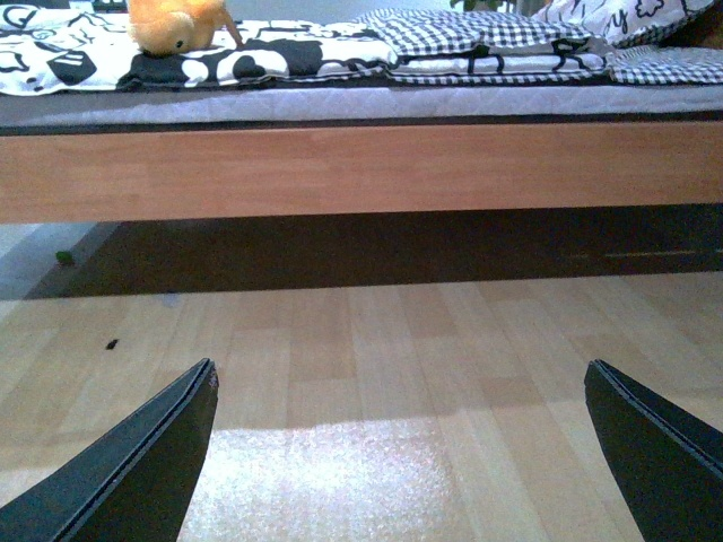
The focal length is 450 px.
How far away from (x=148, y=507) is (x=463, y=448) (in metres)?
0.737

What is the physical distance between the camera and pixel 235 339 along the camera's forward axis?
3.212ft

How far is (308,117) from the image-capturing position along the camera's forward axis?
83.3 cm

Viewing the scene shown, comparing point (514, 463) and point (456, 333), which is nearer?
point (514, 463)

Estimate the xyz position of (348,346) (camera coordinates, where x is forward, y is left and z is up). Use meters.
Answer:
(0.965, 0.029, -0.150)

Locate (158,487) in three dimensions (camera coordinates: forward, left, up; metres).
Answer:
(0.078, 0.035, -0.037)

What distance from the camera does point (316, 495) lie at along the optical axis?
665 millimetres

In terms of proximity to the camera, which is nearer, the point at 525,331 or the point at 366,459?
the point at 366,459

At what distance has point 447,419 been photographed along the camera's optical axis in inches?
31.32

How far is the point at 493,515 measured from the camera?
0.634 m

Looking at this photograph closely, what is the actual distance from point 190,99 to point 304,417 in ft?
1.983

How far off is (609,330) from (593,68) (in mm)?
555

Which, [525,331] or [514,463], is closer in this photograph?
[514,463]

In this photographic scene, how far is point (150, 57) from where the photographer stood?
0.803m

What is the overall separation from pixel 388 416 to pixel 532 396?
0.907ft

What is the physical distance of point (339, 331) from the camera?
3.295 feet

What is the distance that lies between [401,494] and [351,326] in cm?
41.8

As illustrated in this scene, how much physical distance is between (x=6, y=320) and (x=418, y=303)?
3.142 feet

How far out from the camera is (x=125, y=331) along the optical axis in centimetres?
99.6

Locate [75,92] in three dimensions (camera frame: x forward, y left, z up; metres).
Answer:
(0.790, 0.509, 0.327)

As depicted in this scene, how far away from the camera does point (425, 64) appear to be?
834 mm
